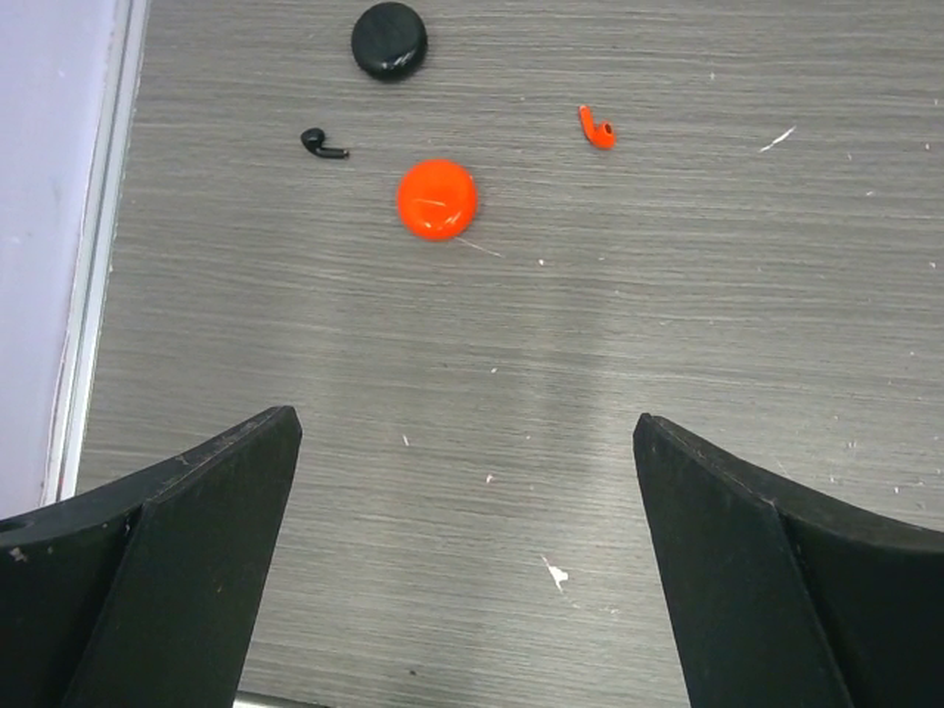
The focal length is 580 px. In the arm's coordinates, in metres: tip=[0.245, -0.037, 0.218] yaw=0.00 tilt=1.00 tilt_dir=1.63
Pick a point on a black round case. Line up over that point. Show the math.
Black round case: at (390, 39)
Going straight down, the gripper lands at: (499, 423)
Gap right in the image ≈ -0.067 m
Gap up in the image ≈ 0.238 m
Image right, in the arm's axes = (cos(yaw), sin(yaw)) = (cos(0.00), sin(0.00)) = (1.000, 0.000)
Image up, in the arm's axes = (-sin(yaw), cos(yaw)) = (0.000, 1.000)
Move = gap right * image right + gap up * image up = -0.067 * (1.000, 0.000) + 0.238 * (0.000, 1.000) = (-0.067, 0.238) m
New position = tip + move = (0.245, -0.037) + (-0.067, 0.238) = (0.178, 0.201) m
Distance to move = sqrt((-0.067)^2 + 0.238^2) = 0.247 m
Already lined up (within 0.02 m)? 0.247 >= 0.02, so no
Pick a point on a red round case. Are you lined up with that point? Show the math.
Red round case: at (437, 198)
Going straight down, the gripper lands at: (499, 423)
Gap right in the image ≈ -0.036 m
Gap up in the image ≈ 0.133 m
Image right, in the arm's axes = (cos(yaw), sin(yaw)) = (cos(0.00), sin(0.00)) = (1.000, 0.000)
Image up, in the arm's axes = (-sin(yaw), cos(yaw)) = (0.000, 1.000)
Move = gap right * image right + gap up * image up = -0.036 * (1.000, 0.000) + 0.133 * (0.000, 1.000) = (-0.036, 0.133) m
New position = tip + move = (0.245, -0.037) + (-0.036, 0.133) = (0.209, 0.096) m
Distance to move = sqrt((-0.036)^2 + 0.133^2) = 0.138 m
Lined up (within 0.02 m)? 0.138 >= 0.02, so no
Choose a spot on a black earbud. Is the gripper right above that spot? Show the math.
Black earbud: at (316, 142)
Going straight down, the gripper lands at: (499, 423)
Gap right in the image ≈ -0.118 m
Gap up in the image ≈ 0.179 m
Image right, in the arm's axes = (cos(yaw), sin(yaw)) = (cos(0.00), sin(0.00)) = (1.000, 0.000)
Image up, in the arm's axes = (-sin(yaw), cos(yaw)) = (0.000, 1.000)
Move = gap right * image right + gap up * image up = -0.118 * (1.000, 0.000) + 0.179 * (0.000, 1.000) = (-0.118, 0.179) m
New position = tip + move = (0.245, -0.037) + (-0.118, 0.179) = (0.127, 0.142) m
Distance to move = sqrt((-0.118)^2 + 0.179^2) = 0.214 m
Lined up (within 0.02 m)? 0.214 >= 0.02, so no
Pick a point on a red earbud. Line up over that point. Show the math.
Red earbud: at (595, 132)
Going straight down, the gripper lands at: (499, 423)
Gap right in the image ≈ 0.059 m
Gap up in the image ≈ 0.177 m
Image right, in the arm's axes = (cos(yaw), sin(yaw)) = (cos(0.00), sin(0.00)) = (1.000, 0.000)
Image up, in the arm's axes = (-sin(yaw), cos(yaw)) = (0.000, 1.000)
Move = gap right * image right + gap up * image up = 0.059 * (1.000, 0.000) + 0.177 * (0.000, 1.000) = (0.059, 0.177) m
New position = tip + move = (0.245, -0.037) + (0.059, 0.177) = (0.304, 0.140) m
Distance to move = sqrt(0.059^2 + 0.177^2) = 0.187 m
Already lined up (within 0.02 m)? 0.187 >= 0.02, so no
